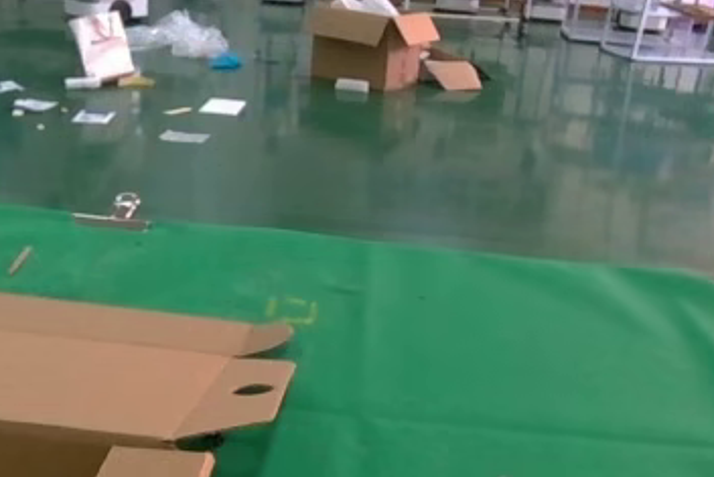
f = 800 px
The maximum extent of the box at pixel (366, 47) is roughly 1.9 feet.
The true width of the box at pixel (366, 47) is 1.1 feet.
